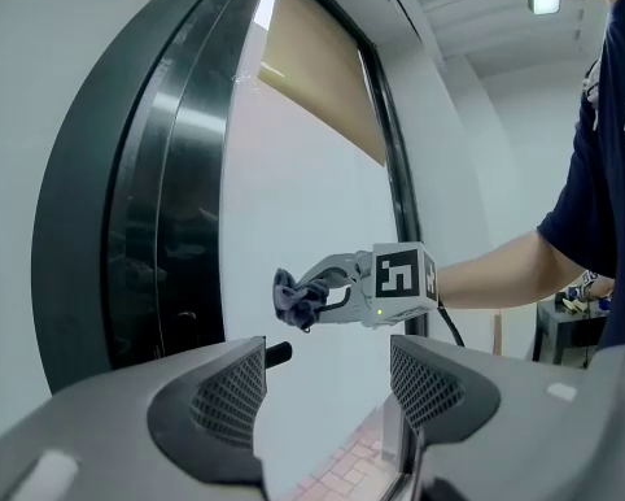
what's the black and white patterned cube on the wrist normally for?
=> visual position tracking
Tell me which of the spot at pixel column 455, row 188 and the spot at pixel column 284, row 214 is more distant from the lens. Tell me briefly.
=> the spot at pixel column 455, row 188
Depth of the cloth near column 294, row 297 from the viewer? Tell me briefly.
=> Roughly 273 mm.
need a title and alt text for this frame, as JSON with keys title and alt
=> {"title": "Wiping at a glass pane", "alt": "View between two gripper jaws of a person's arm with a marker cube at the wrist, holding a dark cloth in front of a glass pane with a dark frame."}
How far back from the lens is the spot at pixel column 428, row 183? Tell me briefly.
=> Somewhere near 755 mm.
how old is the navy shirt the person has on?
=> can't tell from the photo
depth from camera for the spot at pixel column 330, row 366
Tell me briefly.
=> It's 384 mm away.
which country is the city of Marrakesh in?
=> Marrakesh is in Morocco.
